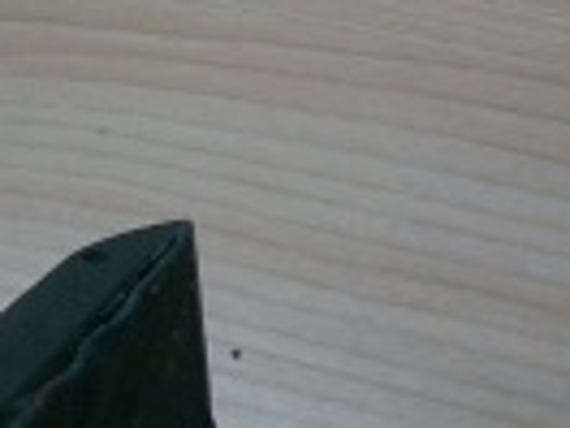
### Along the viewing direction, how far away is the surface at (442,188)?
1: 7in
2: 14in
1: 7in

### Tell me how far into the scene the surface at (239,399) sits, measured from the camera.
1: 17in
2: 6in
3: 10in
2: 6in

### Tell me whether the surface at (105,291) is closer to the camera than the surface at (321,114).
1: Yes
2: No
1: Yes

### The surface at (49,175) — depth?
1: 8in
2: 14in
1: 8in

